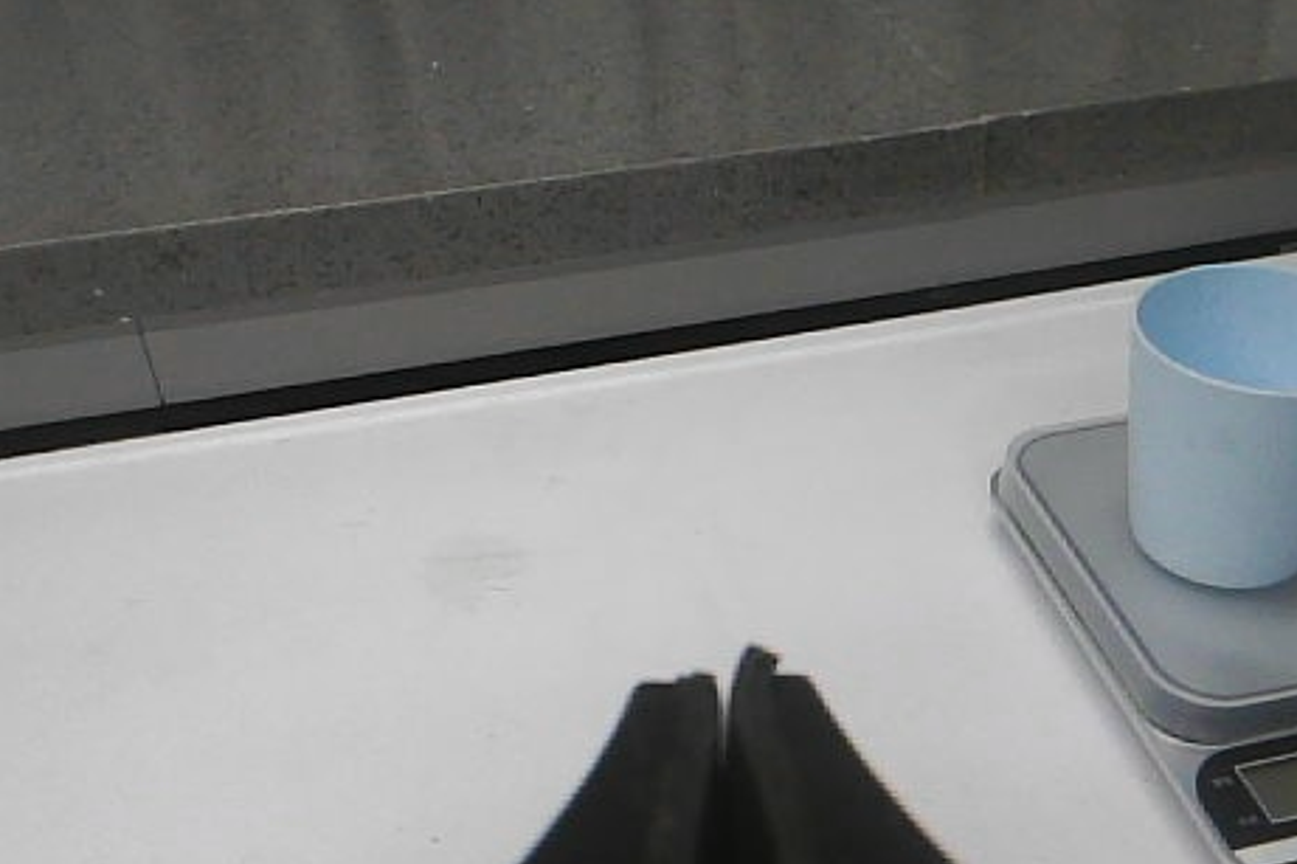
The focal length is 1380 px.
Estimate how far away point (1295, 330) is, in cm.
44.2
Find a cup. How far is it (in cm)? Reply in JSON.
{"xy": [1259, 364], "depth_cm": 45.2}
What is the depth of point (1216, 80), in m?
0.641
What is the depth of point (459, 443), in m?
0.594
